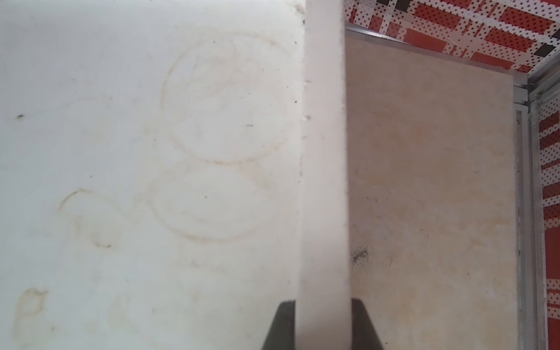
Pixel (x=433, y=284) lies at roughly 34 centimeters from the camera.
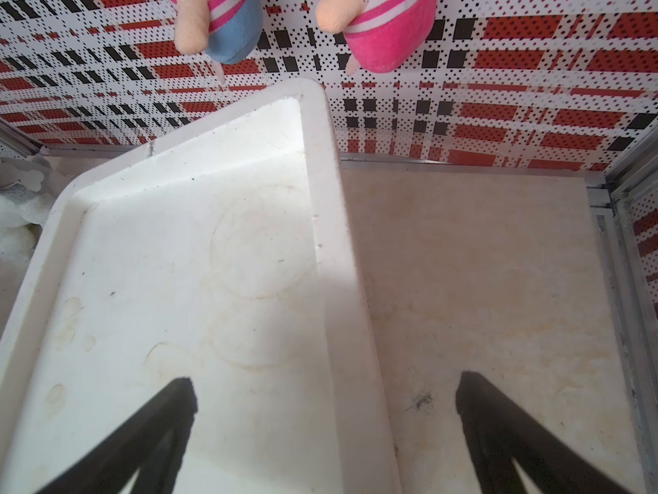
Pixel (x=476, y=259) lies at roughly 38 centimeters from the camera.
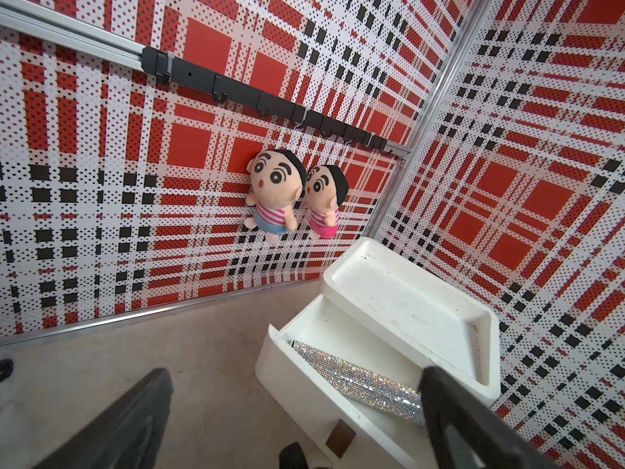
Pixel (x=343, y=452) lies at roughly 29 centimeters from the camera.
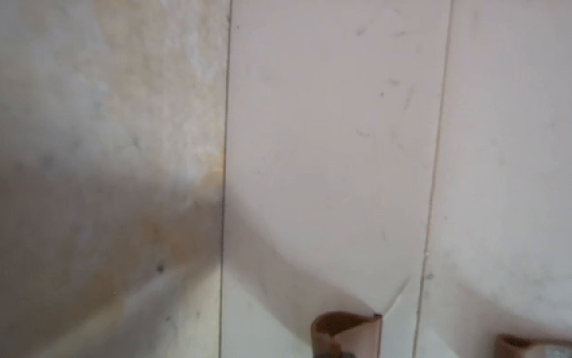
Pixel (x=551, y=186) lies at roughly 8 centimeters from the camera.
